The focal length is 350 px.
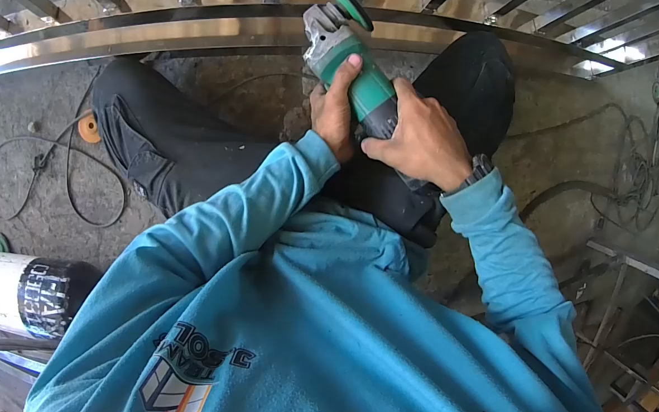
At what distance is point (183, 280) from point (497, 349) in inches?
12.18

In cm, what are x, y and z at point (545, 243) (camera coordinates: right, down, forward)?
(69.0, 14.1, 93.8)

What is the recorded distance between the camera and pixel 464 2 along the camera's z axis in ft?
2.17

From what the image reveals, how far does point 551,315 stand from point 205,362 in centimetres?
32.3

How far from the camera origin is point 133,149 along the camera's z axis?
1.514ft

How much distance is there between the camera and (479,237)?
14.06 inches

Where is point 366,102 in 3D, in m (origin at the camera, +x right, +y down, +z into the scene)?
(0.045, -0.120, 0.390)

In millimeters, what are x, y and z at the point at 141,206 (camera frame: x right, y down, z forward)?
(-446, 13, 734)

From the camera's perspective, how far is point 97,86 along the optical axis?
1.621 feet

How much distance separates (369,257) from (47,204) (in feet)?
2.67

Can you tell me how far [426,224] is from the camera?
0.49m

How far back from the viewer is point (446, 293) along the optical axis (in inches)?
35.57

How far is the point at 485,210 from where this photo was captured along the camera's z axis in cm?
33.0

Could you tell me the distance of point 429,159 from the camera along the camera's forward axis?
347 mm

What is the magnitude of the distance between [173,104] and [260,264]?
29.9 cm

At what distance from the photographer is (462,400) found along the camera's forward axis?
0.718 ft
